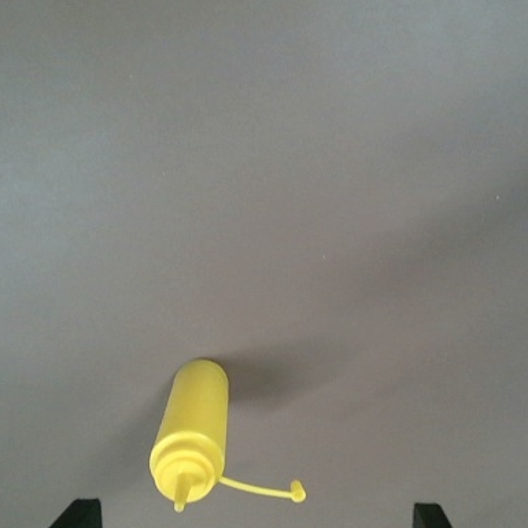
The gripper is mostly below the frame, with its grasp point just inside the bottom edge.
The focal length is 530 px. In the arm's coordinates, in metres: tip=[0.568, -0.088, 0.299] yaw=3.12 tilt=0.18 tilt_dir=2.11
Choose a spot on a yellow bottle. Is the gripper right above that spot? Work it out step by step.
Yellow bottle: at (188, 456)
Where the gripper would land: (247, 299)
Offset right in the image: about -0.041 m
Offset up in the image: about -0.067 m
Image right, in the arm's axes = (cos(yaw), sin(yaw)) = (cos(3.12), sin(3.12)) = (-1.000, 0.022)
Image up, in the arm's axes = (-sin(yaw), cos(yaw)) = (-0.022, -1.000)
Move = offset right * image right + offset up * image up = -0.041 * (-1.000, 0.022) + (-0.067) * (-0.022, -1.000) = (0.042, 0.066) m
Target = tip + move = (0.568, -0.088) + (0.042, 0.066) = (0.610, -0.022) m
Distance to move = sqrt(0.042^2 + 0.066^2) = 0.078 m
Lined up (within 0.02 m)? 0.078 >= 0.02, so no
